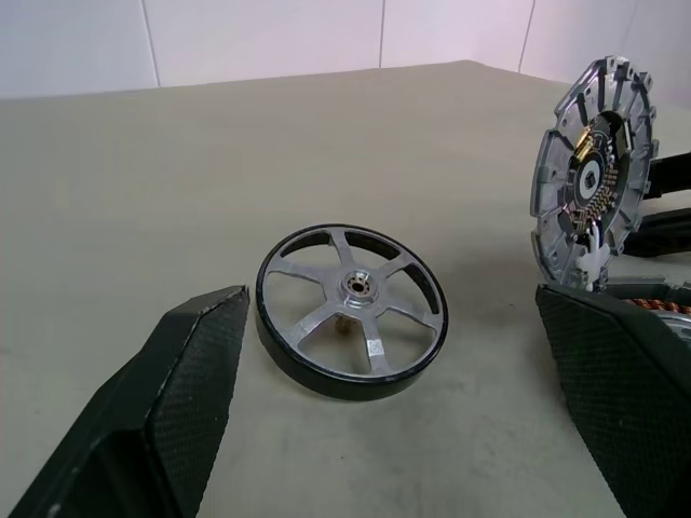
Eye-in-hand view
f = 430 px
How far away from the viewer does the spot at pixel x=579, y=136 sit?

It's about 5.7 in away.

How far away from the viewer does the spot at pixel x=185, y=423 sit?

It's about 2.6 in away.

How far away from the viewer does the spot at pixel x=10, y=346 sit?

It's about 7.0 in away.

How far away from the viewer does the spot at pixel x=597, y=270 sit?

It's about 6.9 in away.

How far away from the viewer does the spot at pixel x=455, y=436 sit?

It's about 6.2 in away.

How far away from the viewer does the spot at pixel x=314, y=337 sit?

It's about 7.3 in away.

